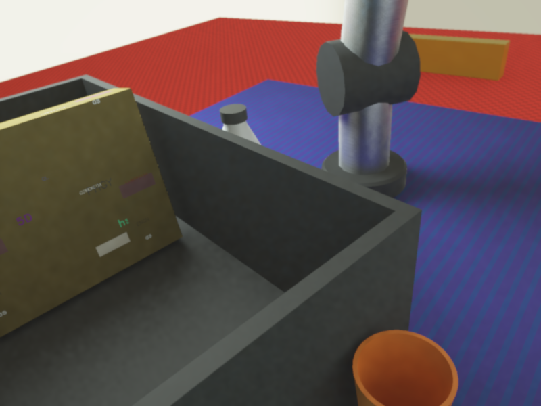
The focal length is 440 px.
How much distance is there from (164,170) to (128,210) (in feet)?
0.307

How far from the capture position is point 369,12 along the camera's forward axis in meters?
0.483

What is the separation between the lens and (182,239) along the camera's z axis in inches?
22.99

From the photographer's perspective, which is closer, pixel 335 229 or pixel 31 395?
pixel 335 229

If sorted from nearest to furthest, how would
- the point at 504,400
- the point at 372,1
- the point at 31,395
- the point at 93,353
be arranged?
the point at 504,400, the point at 31,395, the point at 93,353, the point at 372,1

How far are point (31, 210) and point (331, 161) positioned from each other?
405 millimetres

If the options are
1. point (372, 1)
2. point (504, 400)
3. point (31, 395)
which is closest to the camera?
point (504, 400)

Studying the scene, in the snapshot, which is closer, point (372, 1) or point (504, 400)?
point (504, 400)

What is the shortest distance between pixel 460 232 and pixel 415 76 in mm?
202

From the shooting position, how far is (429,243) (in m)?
0.534

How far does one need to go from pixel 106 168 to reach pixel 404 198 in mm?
398

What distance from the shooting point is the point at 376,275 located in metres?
0.292

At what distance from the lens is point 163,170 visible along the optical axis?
0.594m

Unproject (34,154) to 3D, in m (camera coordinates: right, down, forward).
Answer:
(-0.239, -0.049, 0.442)

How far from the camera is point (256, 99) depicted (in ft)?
3.367

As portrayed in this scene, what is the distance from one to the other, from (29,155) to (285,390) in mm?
347

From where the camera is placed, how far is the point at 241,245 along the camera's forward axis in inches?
20.19

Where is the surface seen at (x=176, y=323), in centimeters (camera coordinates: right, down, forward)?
(-9.9, 12.7, 45.9)

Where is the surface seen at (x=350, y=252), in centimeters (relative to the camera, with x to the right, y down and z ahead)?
(5.0, 3.1, 27.3)

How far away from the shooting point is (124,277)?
0.530 meters

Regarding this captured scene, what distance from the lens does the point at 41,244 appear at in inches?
18.22

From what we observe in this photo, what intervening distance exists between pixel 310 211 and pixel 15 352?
33.7 centimetres

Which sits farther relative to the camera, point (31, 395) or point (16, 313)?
point (16, 313)
